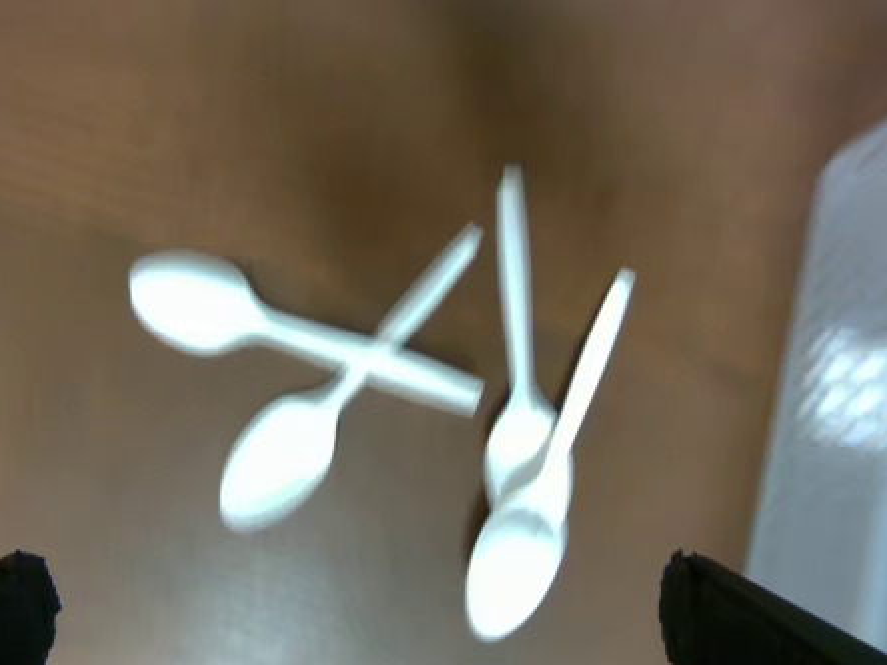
The arm's lateral step to align the jaws with the white spoon located at [280, 456] is 30 millimeters left.
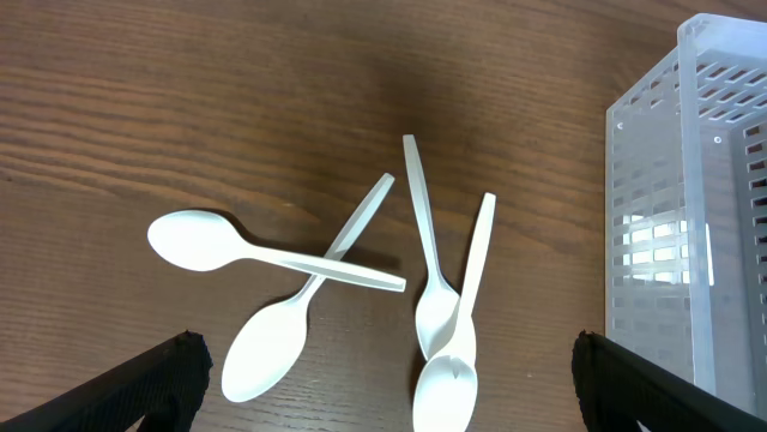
The arm's lateral step to align the jaws with the white spoon located at [267, 346] is 70 millimeters left.
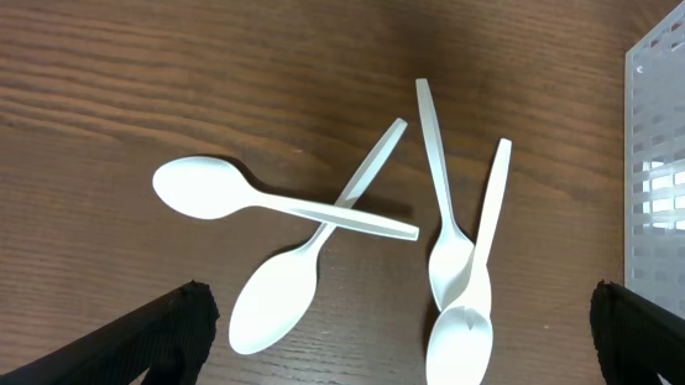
The arm's lateral step to align the jaws with the white spoon located at [278, 291] is 69 millimeters left.
